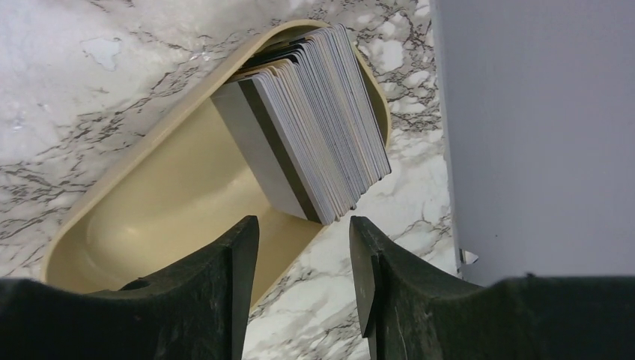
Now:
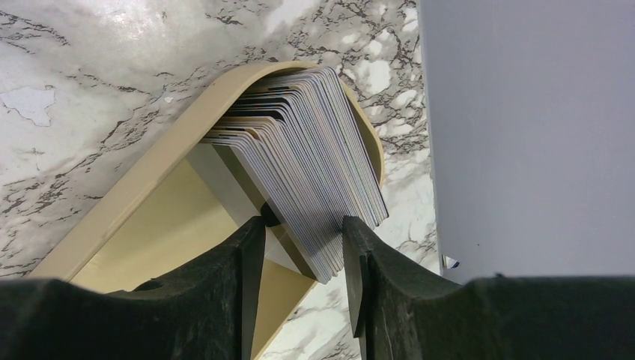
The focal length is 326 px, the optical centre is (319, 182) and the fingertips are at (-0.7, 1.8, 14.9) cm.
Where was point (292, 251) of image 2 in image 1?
[301, 197]
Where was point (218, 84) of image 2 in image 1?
[246, 45]
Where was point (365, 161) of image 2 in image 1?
[370, 114]
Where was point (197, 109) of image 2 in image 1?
[229, 61]
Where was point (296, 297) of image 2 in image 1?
[305, 241]
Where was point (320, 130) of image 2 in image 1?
[330, 76]
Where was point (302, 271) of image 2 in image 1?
[310, 217]
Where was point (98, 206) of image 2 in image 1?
[141, 142]
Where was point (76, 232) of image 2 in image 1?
[120, 162]
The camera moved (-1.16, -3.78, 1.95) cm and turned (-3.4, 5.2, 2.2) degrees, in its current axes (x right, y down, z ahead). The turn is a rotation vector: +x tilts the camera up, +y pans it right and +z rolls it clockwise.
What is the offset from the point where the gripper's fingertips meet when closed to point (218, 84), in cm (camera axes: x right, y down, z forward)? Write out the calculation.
In image 1: (246, 45)
Lens distortion: small
Corrected for the turn = (246, 45) rotated by (3.4, -5.2, -2.2) degrees = (206, 21)
Disparity in y = 21 - 84 = -63 px
Pixels from centre = 21 - 182 = -161 px
Depth = (focal length * move down - pixels from centre * move ahead) / disparity = (326 * (-3.78) - (-161) * 1.95) / (-63) = (-1232.28 - (-313.95)) / (-63) = -918.33 / (-63) = 14.6 cm
Right of the camera = (x - centre x) * depth / focal length = (218 - 319) * 14.6 / 326 = -4.5 cm
Down from the camera = (y - centre y) * depth / focal length = (84 - 182) * 14.6 / 326 = -4.4 cm
Offset = (right, down, depth) - fingertips = (-4.5, -4.4, 14.6) - (-0.7, 1.8, 14.9) = (-3.8, -6.2, -0.3) cm
Between the fingers? no
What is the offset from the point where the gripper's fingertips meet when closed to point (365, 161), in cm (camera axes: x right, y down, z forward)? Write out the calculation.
In image 1: (370, 114)
Lens distortion: small
Corrected for the turn = (370, 114) rotated by (3.4, -5.2, -2.2) degrees = (338, 93)
Disparity in y = 93 - 161 = -68 px
Pixels from centre = 93 - 182 = -89 px
Depth = (focal length * move down - pixels from centre * move ahead) / disparity = (326 * (-3.78) - (-89) * 1.95) / (-68) = (-1232.28 - (-173.55)) / (-68) = -1058.73 / (-68) = 15.6 cm
Right of the camera = (x - centre x) * depth / focal length = (365 - 319) * 15.6 / 326 = 2.2 cm
Down from the camera = (y - centre y) * depth / focal length = (161 - 182) * 15.6 / 326 = -1.0 cm
Offset = (right, down, depth) - fingertips = (2.2, -1.0, 15.6) - (-0.7, 1.8, 14.9) = (2.9, -2.8, 0.7) cm
Between the fingers? no
